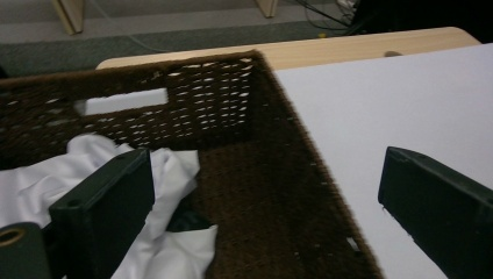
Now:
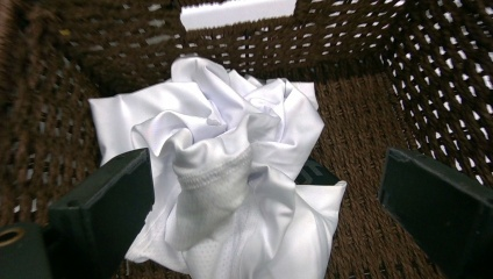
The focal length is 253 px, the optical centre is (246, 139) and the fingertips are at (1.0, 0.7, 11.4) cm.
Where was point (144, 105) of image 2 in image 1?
[39, 174]
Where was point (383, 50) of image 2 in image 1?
[249, 124]
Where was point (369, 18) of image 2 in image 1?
[226, 103]
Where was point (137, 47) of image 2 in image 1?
[38, 128]
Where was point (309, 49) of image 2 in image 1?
[191, 126]
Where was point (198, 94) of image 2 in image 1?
[87, 163]
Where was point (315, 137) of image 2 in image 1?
[180, 189]
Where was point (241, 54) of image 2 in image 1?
[134, 131]
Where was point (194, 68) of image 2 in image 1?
[85, 143]
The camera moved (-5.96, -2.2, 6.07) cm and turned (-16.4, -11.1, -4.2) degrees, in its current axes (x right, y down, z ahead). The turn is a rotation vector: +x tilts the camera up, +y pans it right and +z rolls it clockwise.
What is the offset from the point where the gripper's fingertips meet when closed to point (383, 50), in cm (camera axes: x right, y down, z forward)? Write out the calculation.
Same point in image 1: (249, 124)
Lens distortion: small
Corrected for the turn = (249, 124) rotated by (16.4, 11.1, 4.2) degrees = (305, 49)
Shift in x = 305 − 383 = -78 px
Pixels from centre = 305 − 246 = 59 px
Depth = (focal length × move right − pixels from centre × move ahead) ÷ shift = (253 × (-5.96) − 59 × 6.07) ÷ (-78) = (-1507.88 − 358.13) ÷ (-78) = -1866.01 ÷ (-78) = 23.9 cm
Right of the camera = (x − centre x) × depth ÷ focal length = (383 − 246) × 23.9 ÷ 253 = 12.9 cm
Down from the camera = (y − centre y) × depth ÷ focal length = (50 − 139) × 23.9 ÷ 253 = -8.4 cm
From the fingertips = (right, down, depth) − fingertips = (12.9, -8.4, 23.9) − (1.0, 0.7, 11.4) = (11.9, -9.1, 12.5) cm
Between the fingers? no
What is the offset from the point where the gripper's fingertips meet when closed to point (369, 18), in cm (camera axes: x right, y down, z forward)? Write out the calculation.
Same point in image 1: (226, 103)
Lens distortion: small
Corrected for the turn = (226, 103) rotated by (16.4, 11.1, 4.2) degrees = (282, 24)
Shift in x = 282 − 369 = -87 px
Pixels from centre = 282 − 246 = 36 px
Depth = (focal length × move right − pixels from centre × move ahead) ÷ shift = (253 × (-5.96) − 36 × 6.07) ÷ (-87) = (-1507.88 − 218.52) ÷ (-87) = -1726.4 ÷ (-87) = 19.8 cm
Right of the camera ≈ 9.7 cm
Down from the camera ≈ -9.7 cm
From the fingertips = (right, down, depth) − fingertips = (9.7, -9.7, 19.8) − (1.0, 0.7, 11.4) = (8.7, -10.4, 8.4) cm
Between the fingers? no
